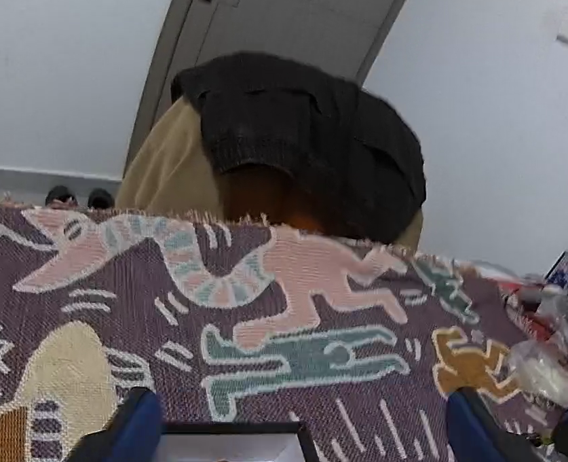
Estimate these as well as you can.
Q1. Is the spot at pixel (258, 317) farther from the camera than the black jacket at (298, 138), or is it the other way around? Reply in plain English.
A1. Comparing the black jacket at (298, 138) and the spot at pixel (258, 317), the more distant object is the black jacket at (298, 138).

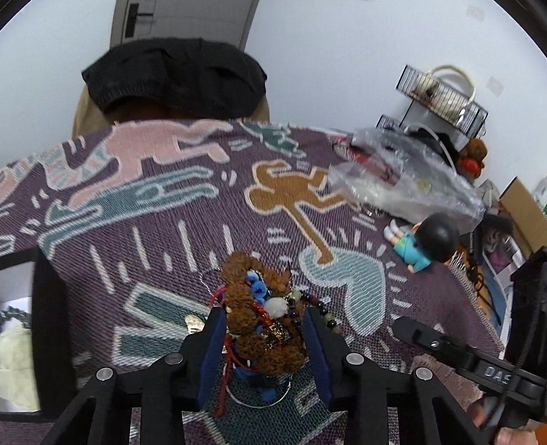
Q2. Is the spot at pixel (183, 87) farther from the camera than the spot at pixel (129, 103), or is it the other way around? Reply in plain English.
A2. Comparing the spot at pixel (129, 103) and the spot at pixel (183, 87), the more distant object is the spot at pixel (183, 87).

